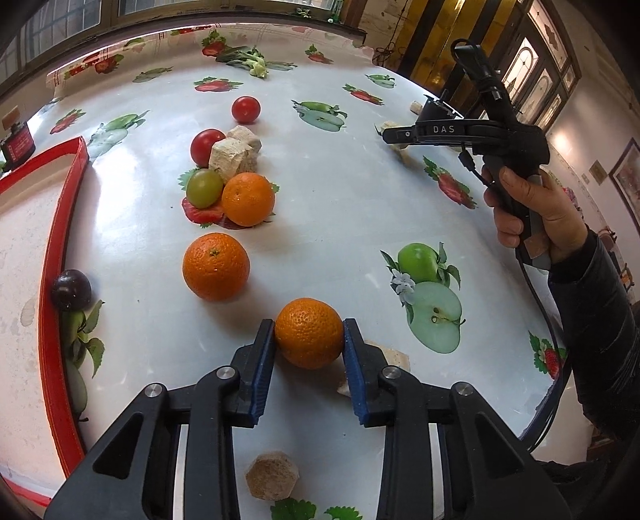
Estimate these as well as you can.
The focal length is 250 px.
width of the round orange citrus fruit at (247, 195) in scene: 34 millimetres
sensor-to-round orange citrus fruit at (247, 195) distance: 142 millimetres
